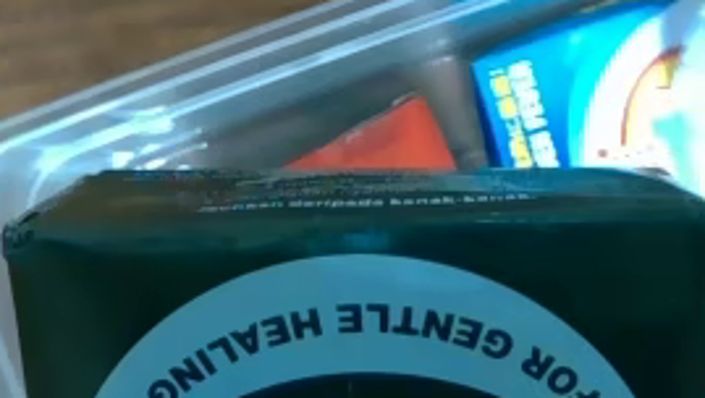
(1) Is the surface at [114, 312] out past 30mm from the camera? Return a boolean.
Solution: True
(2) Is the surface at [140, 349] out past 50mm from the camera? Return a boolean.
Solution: True
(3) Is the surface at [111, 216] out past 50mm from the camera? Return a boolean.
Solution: True
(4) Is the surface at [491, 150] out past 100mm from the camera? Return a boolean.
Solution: True
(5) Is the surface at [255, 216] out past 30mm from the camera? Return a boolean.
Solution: True
